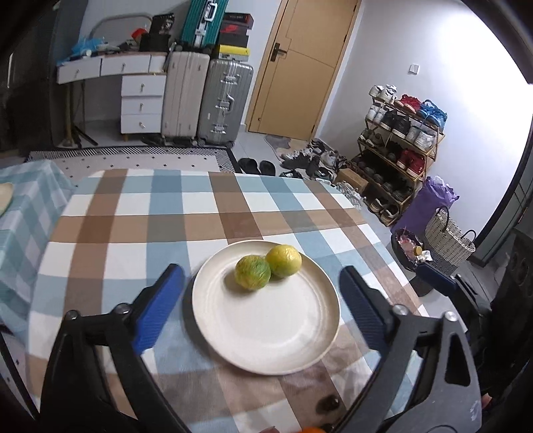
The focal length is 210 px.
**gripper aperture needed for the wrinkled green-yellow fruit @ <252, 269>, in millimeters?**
My estimate is 45 millimeters.

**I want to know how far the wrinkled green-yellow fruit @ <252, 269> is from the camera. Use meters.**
Roughly 0.244 meters.

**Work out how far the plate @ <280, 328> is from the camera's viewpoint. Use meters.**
It's roughly 0.231 meters from the lens.

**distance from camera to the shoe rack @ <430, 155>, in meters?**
Estimated at 1.113 meters.

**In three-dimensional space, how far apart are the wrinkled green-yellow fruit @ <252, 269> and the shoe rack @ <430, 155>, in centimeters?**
I'd say 162.0 centimeters.

